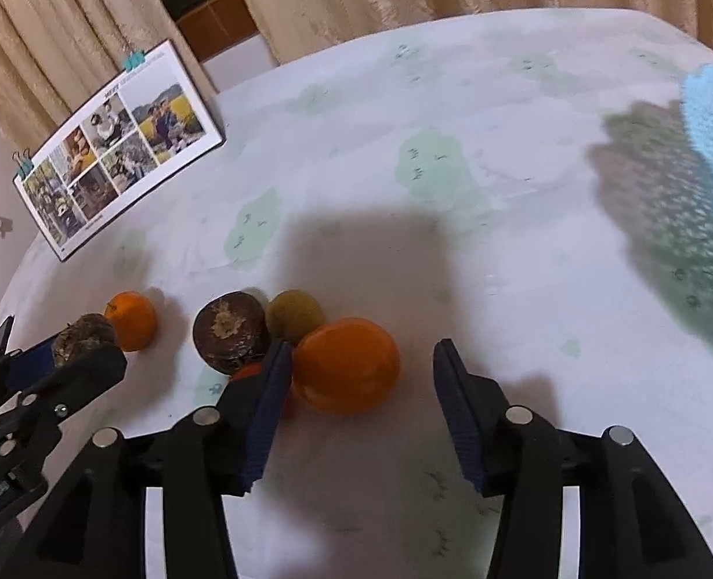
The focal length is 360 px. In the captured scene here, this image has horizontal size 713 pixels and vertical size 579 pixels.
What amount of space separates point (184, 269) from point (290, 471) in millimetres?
167

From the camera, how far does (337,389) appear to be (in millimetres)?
114

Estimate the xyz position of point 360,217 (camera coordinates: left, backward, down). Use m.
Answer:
(-0.002, -0.199, -0.040)

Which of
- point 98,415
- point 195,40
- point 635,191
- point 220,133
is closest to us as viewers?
point 635,191

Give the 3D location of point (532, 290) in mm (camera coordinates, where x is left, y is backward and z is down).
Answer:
(-73, -136, 1)

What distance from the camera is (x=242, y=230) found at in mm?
236

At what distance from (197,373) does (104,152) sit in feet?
1.069

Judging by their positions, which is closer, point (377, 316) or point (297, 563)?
point (297, 563)

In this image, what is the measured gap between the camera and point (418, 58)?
30.8 cm

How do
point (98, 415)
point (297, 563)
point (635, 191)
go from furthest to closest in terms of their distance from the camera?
1. point (98, 415)
2. point (635, 191)
3. point (297, 563)

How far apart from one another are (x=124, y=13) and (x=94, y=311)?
56.7 cm

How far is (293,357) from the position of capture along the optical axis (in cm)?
12.3

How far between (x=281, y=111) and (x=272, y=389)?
1.083 ft

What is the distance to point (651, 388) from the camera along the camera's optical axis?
0.094 m

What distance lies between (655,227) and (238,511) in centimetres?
22.8

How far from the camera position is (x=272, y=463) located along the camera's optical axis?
0.439 ft

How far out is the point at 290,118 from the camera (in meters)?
0.320

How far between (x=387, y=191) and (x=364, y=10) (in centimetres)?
45.9

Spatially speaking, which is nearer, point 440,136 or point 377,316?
point 377,316

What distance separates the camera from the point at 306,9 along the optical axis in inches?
19.13

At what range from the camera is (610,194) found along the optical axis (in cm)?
14.5

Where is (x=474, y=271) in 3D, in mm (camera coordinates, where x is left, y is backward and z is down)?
(-52, -152, -7)

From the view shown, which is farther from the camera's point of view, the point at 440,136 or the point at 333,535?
the point at 440,136
